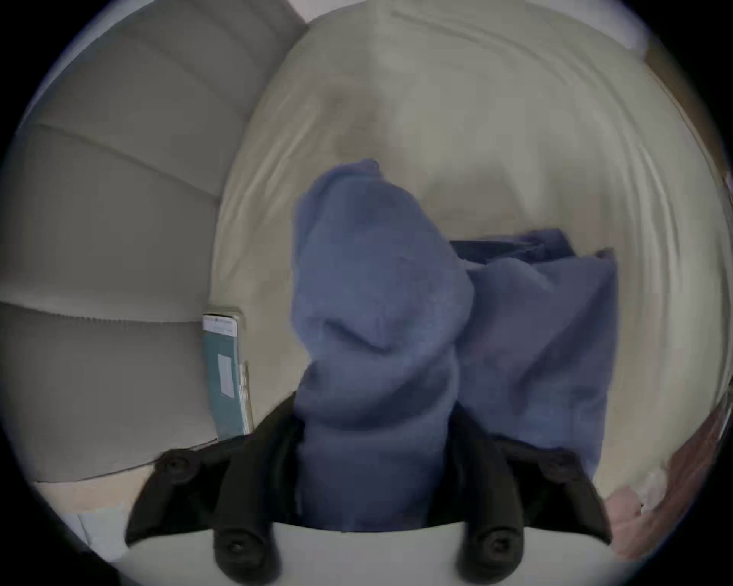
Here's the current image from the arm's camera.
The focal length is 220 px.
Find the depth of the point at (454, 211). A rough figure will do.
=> About 0.13 m.
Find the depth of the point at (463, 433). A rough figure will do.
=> About 0.06 m.
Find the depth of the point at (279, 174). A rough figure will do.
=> About 0.20 m.
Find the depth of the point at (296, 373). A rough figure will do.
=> About 0.18 m.
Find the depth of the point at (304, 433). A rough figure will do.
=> About 0.07 m.
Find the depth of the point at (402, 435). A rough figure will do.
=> About 0.06 m.
